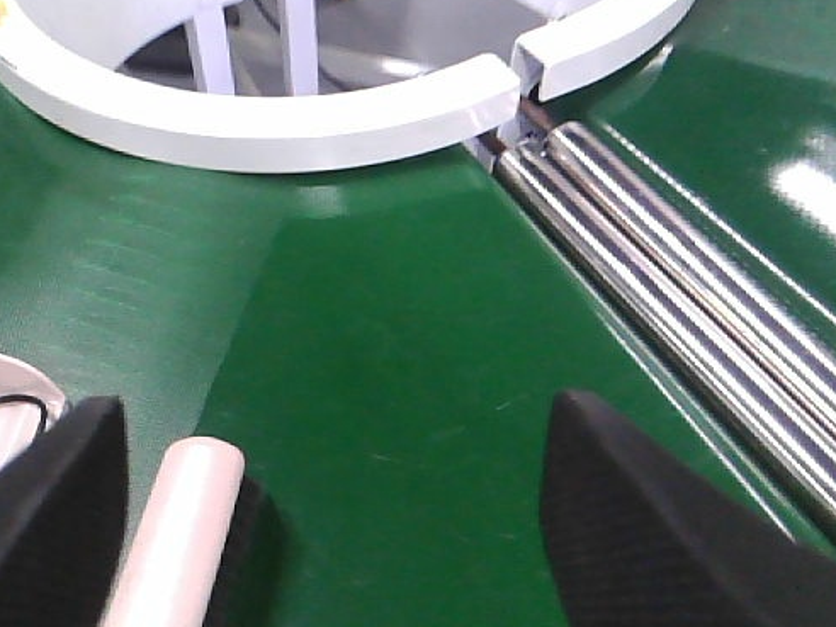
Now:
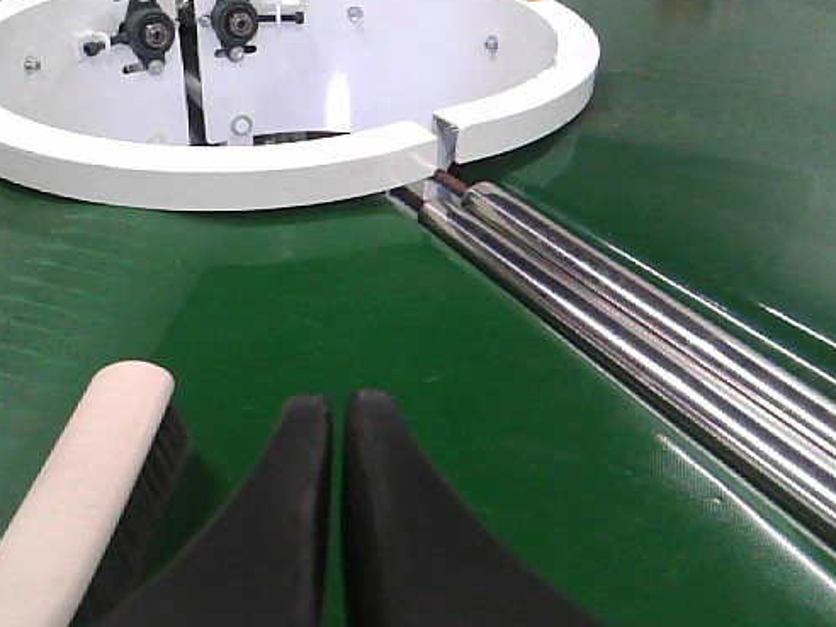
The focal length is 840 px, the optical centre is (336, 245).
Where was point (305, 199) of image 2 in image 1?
[372, 158]
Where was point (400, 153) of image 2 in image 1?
[476, 108]
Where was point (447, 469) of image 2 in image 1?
[516, 526]
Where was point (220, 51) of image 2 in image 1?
out of view
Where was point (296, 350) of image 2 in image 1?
[364, 365]
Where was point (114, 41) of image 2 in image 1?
out of view
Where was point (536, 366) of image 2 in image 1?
[613, 392]
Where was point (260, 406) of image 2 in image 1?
[329, 438]
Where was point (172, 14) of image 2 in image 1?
out of view
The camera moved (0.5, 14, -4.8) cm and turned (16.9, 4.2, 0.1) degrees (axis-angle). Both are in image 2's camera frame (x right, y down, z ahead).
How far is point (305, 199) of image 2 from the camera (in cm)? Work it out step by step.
In image 1: (372, 158)
Lens distortion: small
With the camera's turn undone = (372, 158) rotated by (-16.9, -4.2, -0.1) degrees = (310, 408)
Disparity in y = 408 - 199 = 209 px
Pixels from centre = 408 - 245 = 163 px
Depth = (focal length * move down - pixels from centre * move ahead) / disparity = (840 * 14 - 163 * (-4.8)) / 209 = (11760 - (-782.4)) / 209 = 12542.4 / 209 = 60.0 cm
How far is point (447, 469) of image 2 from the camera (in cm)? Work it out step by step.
In image 1: (516, 526)
Lens distortion: small
With the camera's turn undone = (516, 526) rotated by (-16.9, -4.2, -0.1) degrees = (477, 835)
Disparity in y = 835 - 469 = 366 px
Pixels from centre = 835 - 245 = 590 px
Depth = (focal length * move down - pixels from centre * move ahead) / disparity = (840 * 14 - 590 * (-4.8)) / 366 = (11760 - (-2832)) / 366 = 14592 / 366 = 39.9 cm
